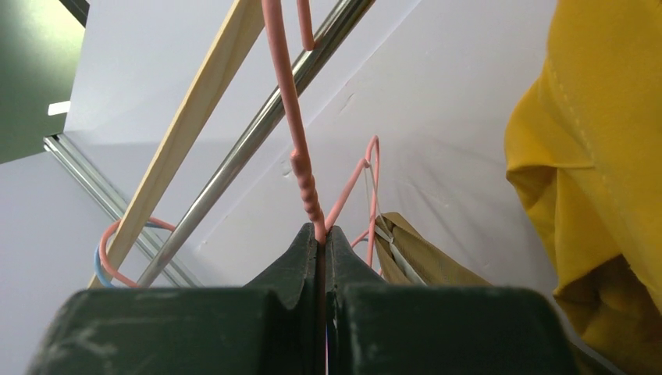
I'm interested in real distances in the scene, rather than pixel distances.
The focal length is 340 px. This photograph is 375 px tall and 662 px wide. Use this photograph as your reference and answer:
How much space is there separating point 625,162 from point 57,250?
0.705 meters

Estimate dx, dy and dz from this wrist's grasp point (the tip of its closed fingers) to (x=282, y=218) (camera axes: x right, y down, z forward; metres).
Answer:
(-0.060, 0.019, 0.325)

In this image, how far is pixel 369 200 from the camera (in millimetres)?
393

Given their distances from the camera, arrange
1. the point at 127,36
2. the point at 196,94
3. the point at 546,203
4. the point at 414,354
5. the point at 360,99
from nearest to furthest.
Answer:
1. the point at 414,354
2. the point at 196,94
3. the point at 546,203
4. the point at 360,99
5. the point at 127,36

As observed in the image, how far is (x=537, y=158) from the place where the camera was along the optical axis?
178 millimetres

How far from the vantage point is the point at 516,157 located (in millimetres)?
205

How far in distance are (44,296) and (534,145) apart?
665 millimetres

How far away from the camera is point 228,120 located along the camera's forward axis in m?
0.467

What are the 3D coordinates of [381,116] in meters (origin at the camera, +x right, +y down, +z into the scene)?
(0.056, -0.078, 0.350)

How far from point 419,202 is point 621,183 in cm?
28.6

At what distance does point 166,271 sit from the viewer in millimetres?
613

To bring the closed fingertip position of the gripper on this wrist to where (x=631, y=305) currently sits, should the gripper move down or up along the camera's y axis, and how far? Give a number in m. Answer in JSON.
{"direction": "down", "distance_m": 0.052}

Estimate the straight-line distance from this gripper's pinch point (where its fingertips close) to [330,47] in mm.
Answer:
76

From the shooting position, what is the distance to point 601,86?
0.263 feet

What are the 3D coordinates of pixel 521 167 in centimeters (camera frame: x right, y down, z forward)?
(11.6, -1.4, 20.0)

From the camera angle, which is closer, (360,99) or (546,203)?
(546,203)

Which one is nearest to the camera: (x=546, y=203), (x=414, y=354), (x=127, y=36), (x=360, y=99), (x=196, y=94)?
(x=414, y=354)

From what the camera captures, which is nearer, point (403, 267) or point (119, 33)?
point (403, 267)

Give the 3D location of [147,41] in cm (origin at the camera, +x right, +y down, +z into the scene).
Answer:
(-24.5, -20.6, 45.7)

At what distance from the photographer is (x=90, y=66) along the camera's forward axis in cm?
52.2

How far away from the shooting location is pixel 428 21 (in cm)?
29.9

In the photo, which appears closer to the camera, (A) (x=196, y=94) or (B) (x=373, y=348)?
(B) (x=373, y=348)

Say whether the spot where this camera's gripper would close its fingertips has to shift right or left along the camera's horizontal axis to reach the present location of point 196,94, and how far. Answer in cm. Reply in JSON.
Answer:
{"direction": "left", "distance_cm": 5.5}

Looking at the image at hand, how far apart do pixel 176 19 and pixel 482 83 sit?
1.219 ft

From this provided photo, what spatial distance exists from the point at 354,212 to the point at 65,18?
0.693 metres

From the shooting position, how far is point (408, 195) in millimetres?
370

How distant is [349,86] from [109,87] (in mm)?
402
